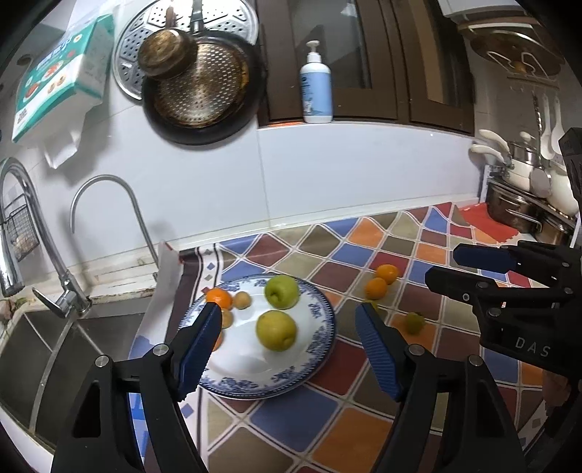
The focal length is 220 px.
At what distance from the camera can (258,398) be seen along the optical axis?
188 mm

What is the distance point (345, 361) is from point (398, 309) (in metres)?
0.118

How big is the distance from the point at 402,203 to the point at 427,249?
148mm

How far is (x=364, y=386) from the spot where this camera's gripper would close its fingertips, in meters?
0.158

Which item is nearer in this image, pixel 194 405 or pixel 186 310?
pixel 194 405

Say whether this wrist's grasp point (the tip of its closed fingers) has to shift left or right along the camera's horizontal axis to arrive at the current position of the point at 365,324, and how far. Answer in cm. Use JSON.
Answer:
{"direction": "right", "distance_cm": 3.7}

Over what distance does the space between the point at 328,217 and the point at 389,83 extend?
39.9 cm

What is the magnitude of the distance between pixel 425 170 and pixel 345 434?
23.10 inches

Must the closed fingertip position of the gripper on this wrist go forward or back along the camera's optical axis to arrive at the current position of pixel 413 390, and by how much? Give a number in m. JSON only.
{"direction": "back", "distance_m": 0.078}

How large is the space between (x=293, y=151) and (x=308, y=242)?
7.26 inches

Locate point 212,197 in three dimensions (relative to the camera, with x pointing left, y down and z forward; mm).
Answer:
(147, -97, 412)

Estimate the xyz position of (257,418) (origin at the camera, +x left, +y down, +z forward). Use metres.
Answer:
(0.032, 0.175, 0.178)

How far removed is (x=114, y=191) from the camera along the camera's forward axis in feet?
1.142

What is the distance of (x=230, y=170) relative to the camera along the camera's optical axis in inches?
15.55

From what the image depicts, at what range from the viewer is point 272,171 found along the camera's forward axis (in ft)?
1.356

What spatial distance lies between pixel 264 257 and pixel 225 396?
292 mm

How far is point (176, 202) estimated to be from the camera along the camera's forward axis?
398 millimetres

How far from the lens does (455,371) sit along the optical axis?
0.057m

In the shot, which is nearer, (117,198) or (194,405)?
(194,405)

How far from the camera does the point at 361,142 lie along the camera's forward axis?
1.374 ft

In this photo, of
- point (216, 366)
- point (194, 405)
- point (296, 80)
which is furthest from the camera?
point (296, 80)

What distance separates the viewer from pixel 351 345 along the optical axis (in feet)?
0.820

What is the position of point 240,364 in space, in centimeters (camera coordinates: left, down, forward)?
(5.7, 14.0, 23.8)

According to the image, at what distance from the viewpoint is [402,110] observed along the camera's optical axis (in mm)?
456

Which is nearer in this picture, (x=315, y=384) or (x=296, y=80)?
(x=315, y=384)

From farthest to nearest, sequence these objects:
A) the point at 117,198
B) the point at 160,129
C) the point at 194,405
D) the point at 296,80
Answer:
the point at 296,80 > the point at 117,198 > the point at 160,129 > the point at 194,405

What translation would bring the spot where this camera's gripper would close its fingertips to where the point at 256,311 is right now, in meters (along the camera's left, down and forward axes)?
(0.046, 0.060, 0.184)
